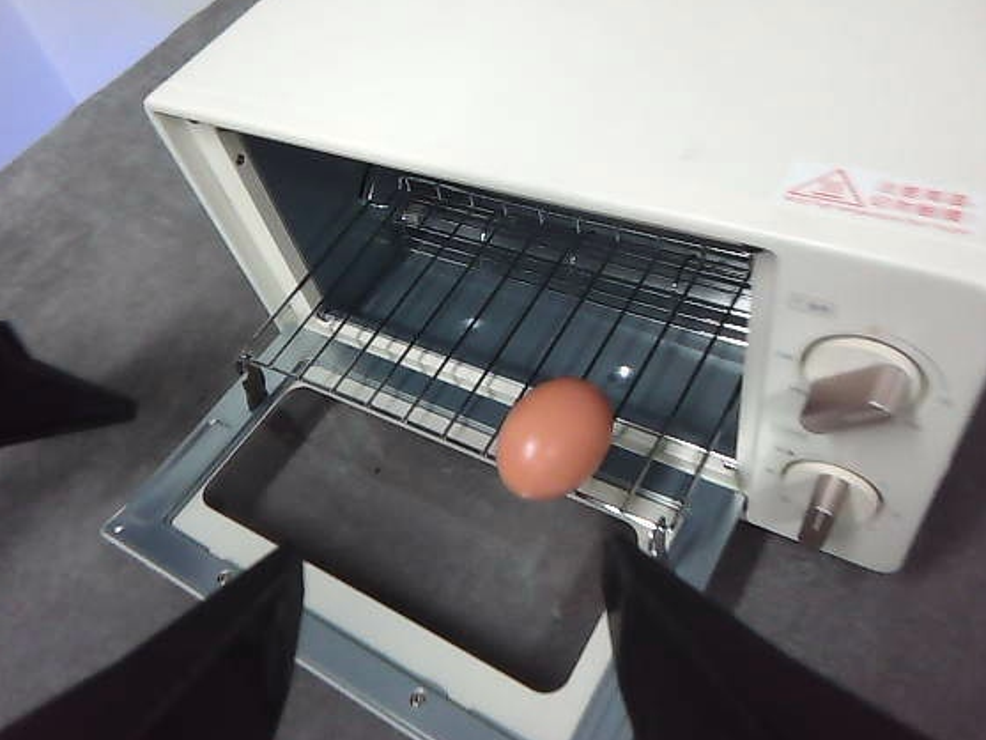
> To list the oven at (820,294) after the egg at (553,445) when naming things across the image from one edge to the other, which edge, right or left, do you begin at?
left
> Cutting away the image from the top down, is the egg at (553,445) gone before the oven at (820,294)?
no
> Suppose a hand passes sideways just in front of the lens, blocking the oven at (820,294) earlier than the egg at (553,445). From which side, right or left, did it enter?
right
